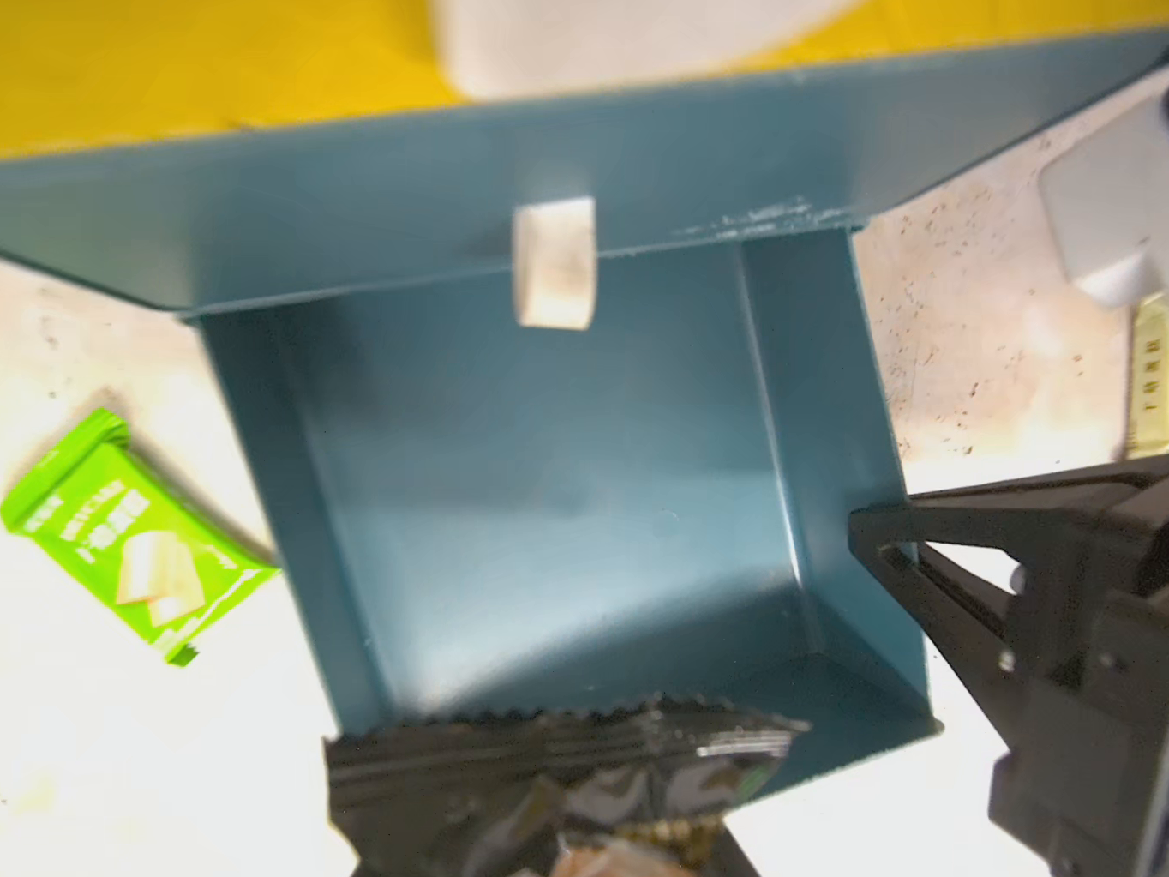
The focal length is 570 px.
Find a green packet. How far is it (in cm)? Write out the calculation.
Pixel: (169, 572)
Opposite edges: (88, 588), (176, 497)
Apparent size = √((176 - 88)² + (588 - 497)²) = 127 px
Actual size ≈ 4.3 cm
Distance = focal length · actual size / apparent size = 570 · 4.3 / 127 = 19.3 cm
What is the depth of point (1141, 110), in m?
0.096
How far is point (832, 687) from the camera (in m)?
0.214
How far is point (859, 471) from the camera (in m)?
0.188
